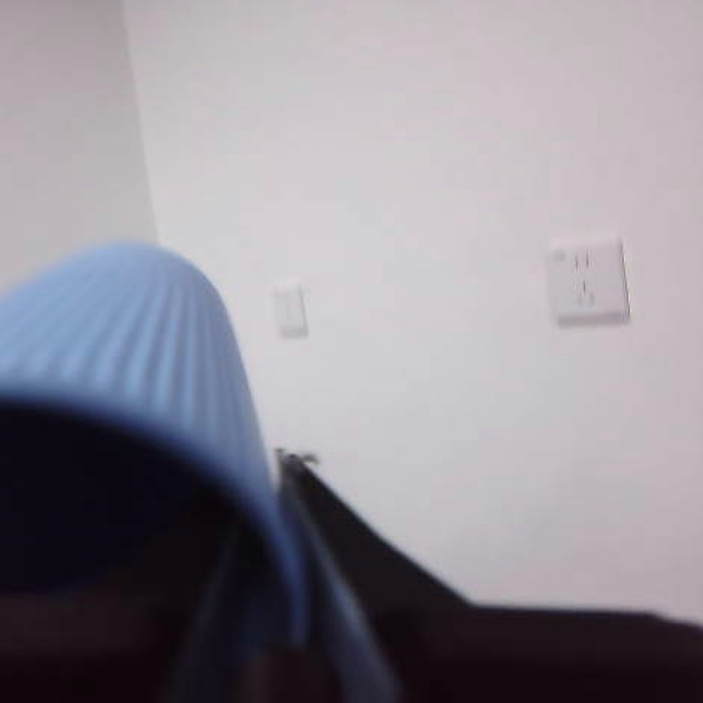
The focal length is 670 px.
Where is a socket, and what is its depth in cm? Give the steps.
Position in the image: (590, 279)
Opposite edges: (583, 238), (590, 325)
Span in the image = √((590 − 583)² + (325 − 238)²) = 87 px
True span ≈ 9.6 cm
Distance = focal length × true span ÷ span in the image = 670 × 9.6 ÷ 87 = 73.9 cm
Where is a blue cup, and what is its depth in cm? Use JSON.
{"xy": [106, 352], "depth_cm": 10.4}
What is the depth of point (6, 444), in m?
0.163
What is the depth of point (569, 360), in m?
0.783
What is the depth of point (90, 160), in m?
1.249
